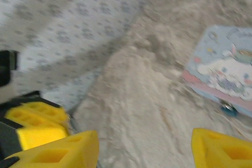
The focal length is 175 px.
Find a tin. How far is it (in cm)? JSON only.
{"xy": [240, 72], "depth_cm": 26.7}
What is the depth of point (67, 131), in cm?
16.4
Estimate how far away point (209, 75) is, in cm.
29.7
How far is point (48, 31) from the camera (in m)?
0.56
